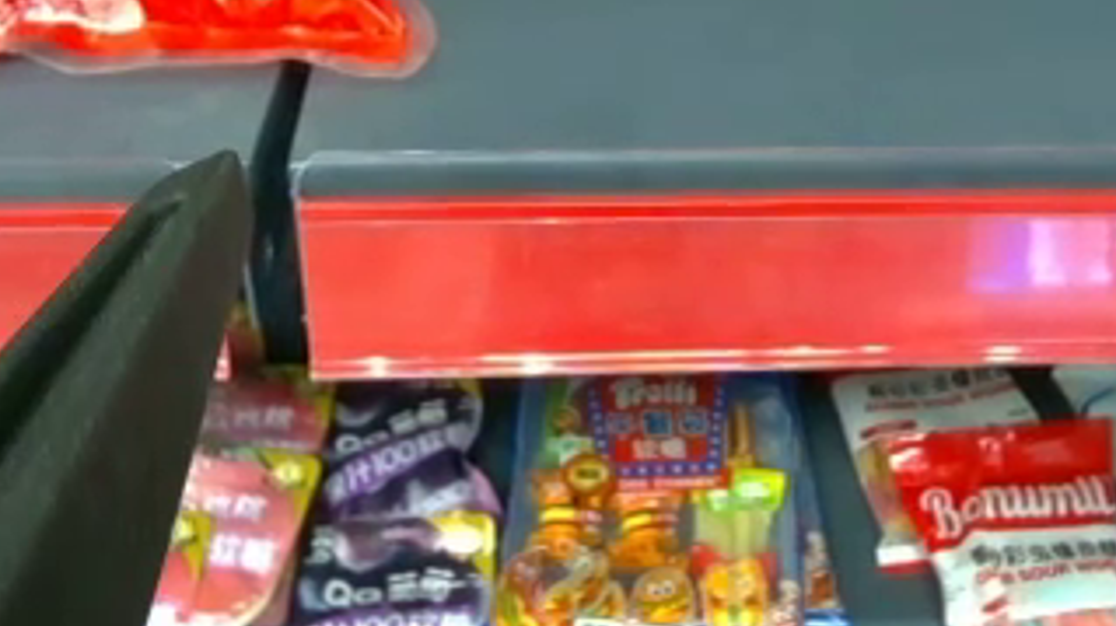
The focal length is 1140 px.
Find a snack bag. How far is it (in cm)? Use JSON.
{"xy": [652, 578], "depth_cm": 49.0}
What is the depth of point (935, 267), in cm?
23.6
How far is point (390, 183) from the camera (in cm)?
22.6
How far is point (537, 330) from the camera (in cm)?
23.3
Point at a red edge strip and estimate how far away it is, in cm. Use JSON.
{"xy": [704, 281], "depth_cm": 23.3}
